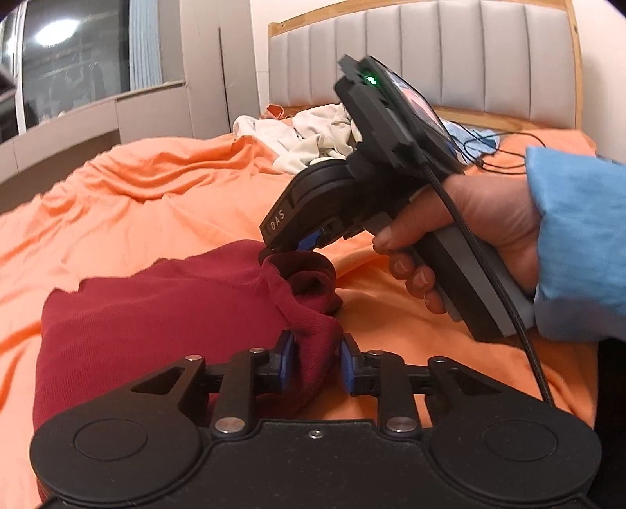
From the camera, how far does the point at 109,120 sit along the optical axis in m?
1.168

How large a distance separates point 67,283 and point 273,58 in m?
1.461

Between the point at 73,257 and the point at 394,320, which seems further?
the point at 73,257

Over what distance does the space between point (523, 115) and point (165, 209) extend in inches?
39.54

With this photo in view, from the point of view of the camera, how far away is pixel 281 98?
131.0 centimetres

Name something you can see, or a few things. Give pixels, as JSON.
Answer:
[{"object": "window", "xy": [51, 35]}]

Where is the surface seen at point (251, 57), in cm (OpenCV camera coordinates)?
(-46.3, -149.4, 161.8)

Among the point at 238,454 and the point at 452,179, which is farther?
the point at 452,179

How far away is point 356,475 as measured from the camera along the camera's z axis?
0.045 meters

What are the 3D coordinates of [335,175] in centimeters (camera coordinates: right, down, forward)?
(1.0, -5.2, 15.4)

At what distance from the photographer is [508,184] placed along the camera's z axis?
121 millimetres

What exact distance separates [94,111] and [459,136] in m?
1.734

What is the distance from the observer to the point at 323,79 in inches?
43.31

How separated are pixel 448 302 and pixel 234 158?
0.736 m

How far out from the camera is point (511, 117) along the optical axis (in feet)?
2.202

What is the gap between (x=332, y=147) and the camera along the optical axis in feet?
2.167

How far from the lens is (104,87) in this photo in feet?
5.120
